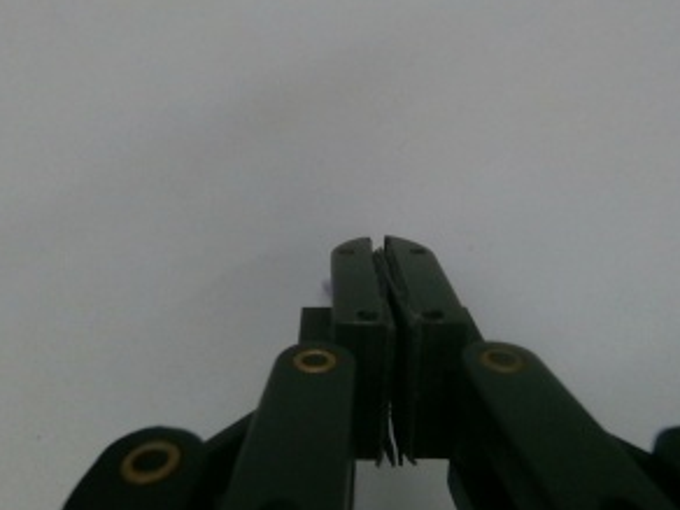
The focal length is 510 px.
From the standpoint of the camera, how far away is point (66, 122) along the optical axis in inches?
6.31

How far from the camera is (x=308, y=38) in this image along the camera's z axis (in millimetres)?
164

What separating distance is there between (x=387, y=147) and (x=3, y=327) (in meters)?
0.118

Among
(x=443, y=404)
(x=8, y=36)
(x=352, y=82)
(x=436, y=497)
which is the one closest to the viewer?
(x=443, y=404)

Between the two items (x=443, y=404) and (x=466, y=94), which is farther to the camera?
(x=466, y=94)

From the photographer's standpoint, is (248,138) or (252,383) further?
(248,138)

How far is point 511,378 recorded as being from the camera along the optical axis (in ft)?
0.230

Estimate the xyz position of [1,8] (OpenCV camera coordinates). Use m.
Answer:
(-0.127, -0.093, 0.184)

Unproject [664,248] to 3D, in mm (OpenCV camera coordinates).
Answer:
(81, -2, 128)

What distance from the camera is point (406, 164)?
14.3cm

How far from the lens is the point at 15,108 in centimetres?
16.5

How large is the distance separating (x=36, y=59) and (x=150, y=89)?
4.8 centimetres

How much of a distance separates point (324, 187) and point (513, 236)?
0.052 metres

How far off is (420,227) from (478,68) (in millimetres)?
56

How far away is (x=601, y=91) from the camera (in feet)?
0.481

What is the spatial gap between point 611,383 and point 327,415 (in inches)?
3.32

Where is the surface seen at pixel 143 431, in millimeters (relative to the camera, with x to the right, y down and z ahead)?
(-24, 22, 62)

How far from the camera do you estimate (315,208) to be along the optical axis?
140mm

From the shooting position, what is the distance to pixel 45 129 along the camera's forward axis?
0.160 meters

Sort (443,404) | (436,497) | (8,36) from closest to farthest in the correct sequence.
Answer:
(443,404), (436,497), (8,36)

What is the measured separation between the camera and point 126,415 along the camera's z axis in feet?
0.405

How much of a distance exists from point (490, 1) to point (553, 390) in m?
0.140

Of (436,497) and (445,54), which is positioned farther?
(445,54)
